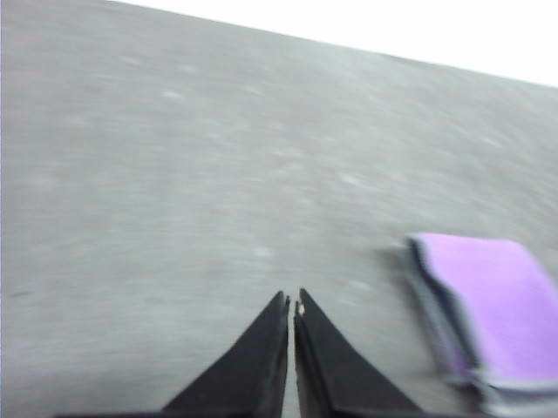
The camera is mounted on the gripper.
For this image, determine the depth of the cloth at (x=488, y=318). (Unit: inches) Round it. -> About 11in.
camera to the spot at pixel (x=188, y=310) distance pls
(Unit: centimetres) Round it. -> About 25cm.
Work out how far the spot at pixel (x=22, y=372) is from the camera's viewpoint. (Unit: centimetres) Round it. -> About 20cm.
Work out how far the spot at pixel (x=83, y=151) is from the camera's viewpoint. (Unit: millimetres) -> About 337mm.
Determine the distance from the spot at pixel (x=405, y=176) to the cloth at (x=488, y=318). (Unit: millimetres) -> About 190mm.
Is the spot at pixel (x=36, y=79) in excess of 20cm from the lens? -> Yes.
